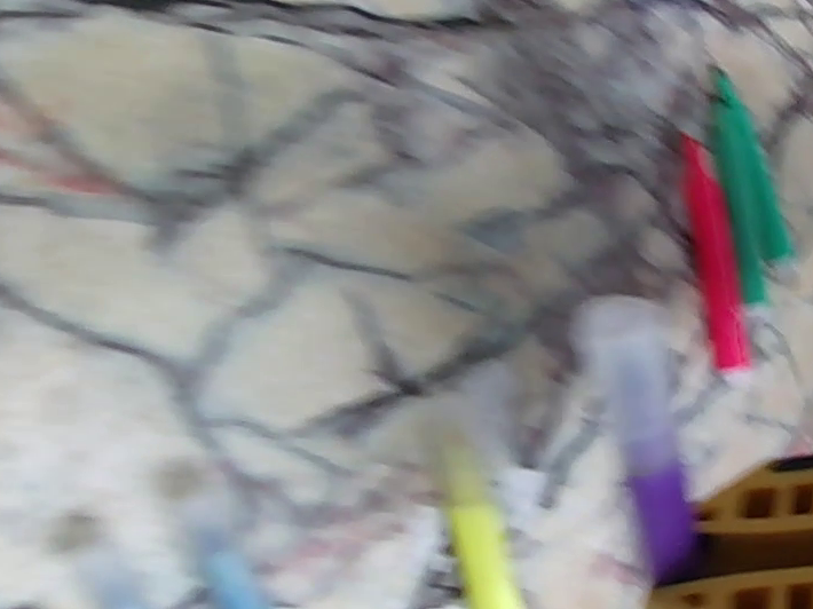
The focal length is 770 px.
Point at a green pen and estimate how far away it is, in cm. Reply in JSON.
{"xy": [775, 248], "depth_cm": 41.2}
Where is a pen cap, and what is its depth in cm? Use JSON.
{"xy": [617, 330], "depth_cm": 14.3}
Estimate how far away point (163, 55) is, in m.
0.193
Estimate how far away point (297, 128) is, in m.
0.223
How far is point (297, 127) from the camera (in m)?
0.223
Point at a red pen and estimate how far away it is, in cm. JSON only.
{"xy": [704, 196], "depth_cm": 36.5}
